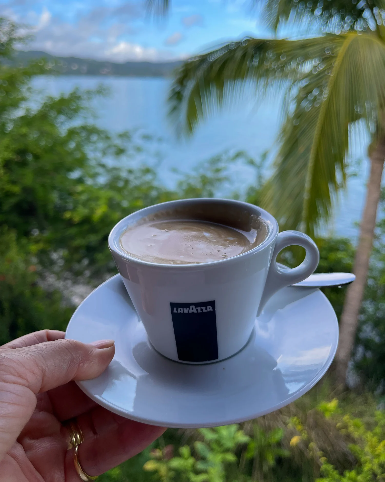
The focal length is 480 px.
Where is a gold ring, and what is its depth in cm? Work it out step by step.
Position in the image: (74, 434)
Edges: (71, 419), (76, 446)
Apparent size = sqrt((76 - 71)^2 + (446 - 419)^2) = 27 px
Actual size: about 1.6 cm
Depth = focal length * actual size / apparent size = 480 * 1.6 / 27 = 28.4 cm
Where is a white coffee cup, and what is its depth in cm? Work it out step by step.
Position in the image: (208, 287)
Edges: (137, 311), (316, 247)
Apparent size = sqrt((316 - 137)^2 + (311 - 247)^2) = 190 px
Actual size: about 9.5 cm
Depth = focal length * actual size / apparent size = 480 * 9.5 / 190 = 24.0 cm
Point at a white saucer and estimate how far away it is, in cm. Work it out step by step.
Position in the image: (216, 384)
Edges: (79, 382), (333, 355)
Apparent size = sqrt((333 - 79)^2 + (382 - 355)^2) = 255 px
Actual size: about 12.8 cm
Depth = focal length * actual size / apparent size = 480 * 12.8 / 255 = 24.1 cm
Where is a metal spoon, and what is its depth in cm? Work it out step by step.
Position in the image: (324, 279)
Edges: (276, 263), (353, 280)
Apparent size = sqrt((353 - 276)^2 + (280 - 263)^2) = 79 px
Actual size: about 4.5 cm
Depth = focal length * actual size / apparent size = 480 * 4.5 / 79 = 27.3 cm
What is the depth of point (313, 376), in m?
0.221
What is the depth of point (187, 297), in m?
0.227
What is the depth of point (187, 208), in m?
0.293
